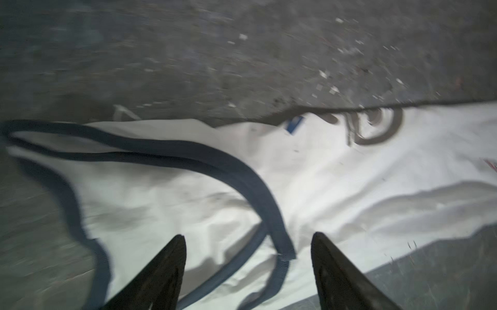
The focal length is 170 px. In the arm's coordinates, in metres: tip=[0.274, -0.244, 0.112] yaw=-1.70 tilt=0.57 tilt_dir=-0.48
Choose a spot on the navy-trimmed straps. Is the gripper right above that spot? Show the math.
Navy-trimmed straps: pixel (242, 171)
Spot straight below the gripper: (225, 204)
Error right in the picture ≈ 0.019 m
Error up in the picture ≈ 0.034 m
Picture right, in the arm's axes = (cos(yaw), sin(yaw)) = (cos(-1.70), sin(-1.70)) = (-0.129, -0.992)
Picture up, in the arm's axes = (-sin(yaw), cos(yaw)) = (0.992, -0.129)
Move = error right · picture right + error up · picture up = 0.019 · (-0.129, -0.992) + 0.034 · (0.992, -0.129) = (0.031, -0.023) m
Goal = tip + move = (0.274, -0.244) + (0.031, -0.023) = (0.305, -0.267) m
Distance to move = √(0.031² + (-0.023)²) = 0.039 m
Lined up (within 0.02 m)? 0.039 ≥ 0.02, so no
